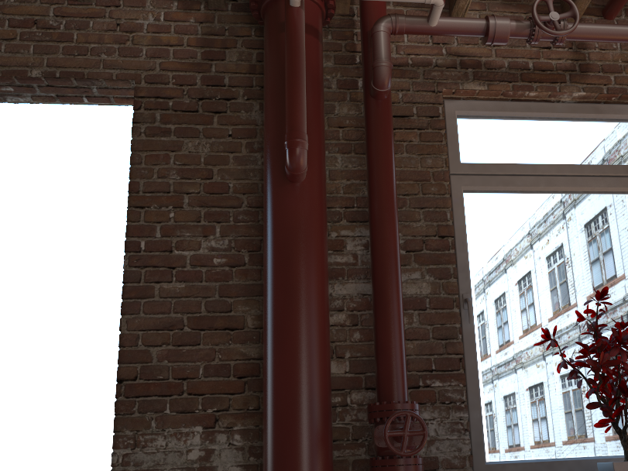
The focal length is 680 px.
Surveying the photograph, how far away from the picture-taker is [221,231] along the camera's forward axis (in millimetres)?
2976

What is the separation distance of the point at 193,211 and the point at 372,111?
2.86 ft

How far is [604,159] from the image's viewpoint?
10.8 ft

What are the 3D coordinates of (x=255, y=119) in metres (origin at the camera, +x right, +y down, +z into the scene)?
(-0.26, -0.52, 3.16)

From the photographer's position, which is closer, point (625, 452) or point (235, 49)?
point (625, 452)

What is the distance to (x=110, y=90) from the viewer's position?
329 centimetres

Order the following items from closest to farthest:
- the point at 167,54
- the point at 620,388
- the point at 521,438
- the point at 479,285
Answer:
the point at 620,388, the point at 521,438, the point at 479,285, the point at 167,54

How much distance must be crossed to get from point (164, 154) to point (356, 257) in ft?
3.13

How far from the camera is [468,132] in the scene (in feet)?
10.8

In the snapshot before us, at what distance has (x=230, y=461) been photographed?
8.73 feet

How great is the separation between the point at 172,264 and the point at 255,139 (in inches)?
26.7

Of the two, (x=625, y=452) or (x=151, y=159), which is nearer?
(x=625, y=452)

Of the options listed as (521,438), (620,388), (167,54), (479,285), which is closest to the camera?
(620,388)

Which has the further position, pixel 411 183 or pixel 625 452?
pixel 411 183

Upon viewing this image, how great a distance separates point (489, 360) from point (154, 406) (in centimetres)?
142

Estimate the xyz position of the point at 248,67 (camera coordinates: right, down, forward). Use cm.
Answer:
(-30, -78, 325)

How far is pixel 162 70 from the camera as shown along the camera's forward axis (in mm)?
3227

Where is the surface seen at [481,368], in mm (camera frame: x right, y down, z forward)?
(733, 581, 2912)

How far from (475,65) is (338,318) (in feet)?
4.70

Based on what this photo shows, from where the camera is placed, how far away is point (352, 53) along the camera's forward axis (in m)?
3.31

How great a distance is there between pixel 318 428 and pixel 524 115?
74.0 inches

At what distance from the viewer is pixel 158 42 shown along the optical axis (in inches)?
129

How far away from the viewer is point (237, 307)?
287cm
